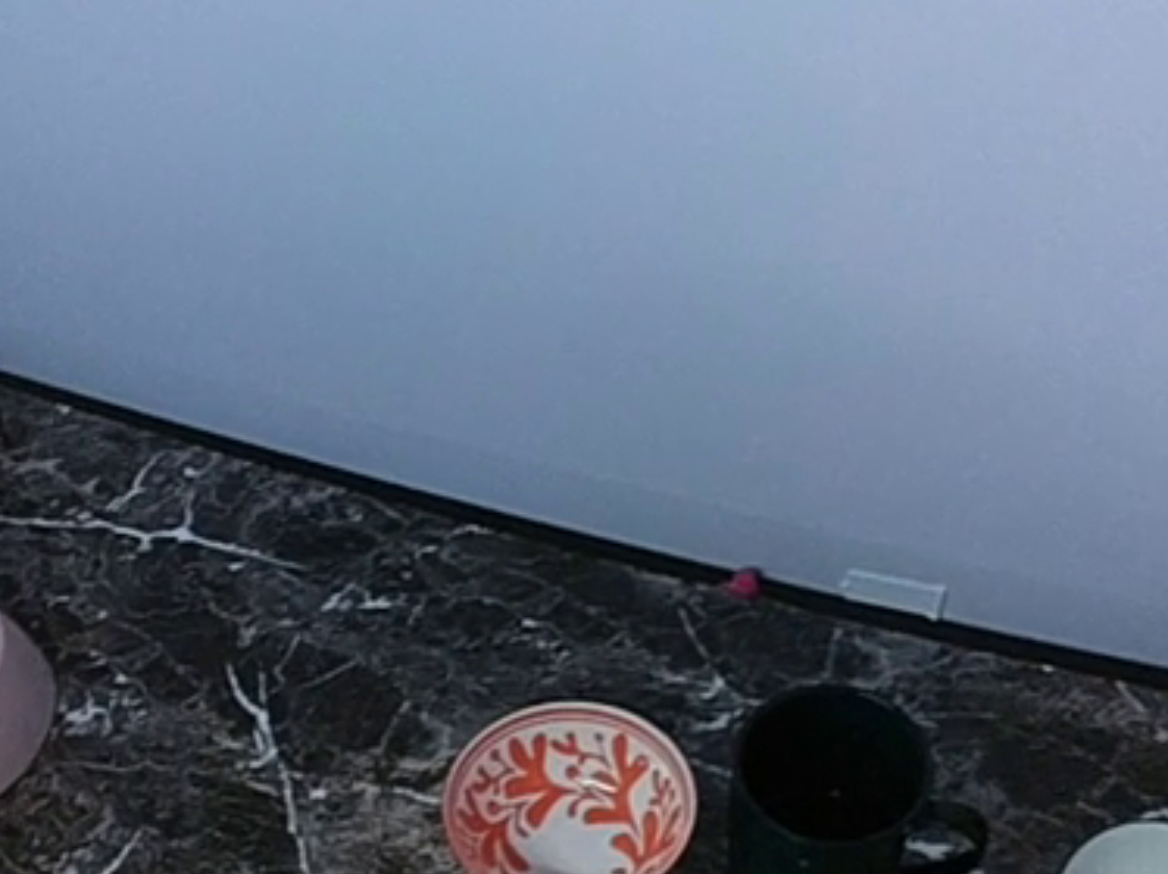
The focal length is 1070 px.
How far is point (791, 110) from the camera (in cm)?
51.0
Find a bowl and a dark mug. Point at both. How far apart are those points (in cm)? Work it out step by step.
Bowl: at (566, 794), depth ≈ 50.7 cm
Dark mug: at (832, 778), depth ≈ 48.7 cm
Difference across the image ≈ 12.9 cm
Depth difference = 50.7 − 48.7 = 2.0 cm
Total distance = √(difference across the image² + depth difference²) = √(12.9² + 2.0²) = 13.1 cm
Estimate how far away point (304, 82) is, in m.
0.602
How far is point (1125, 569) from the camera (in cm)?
57.7
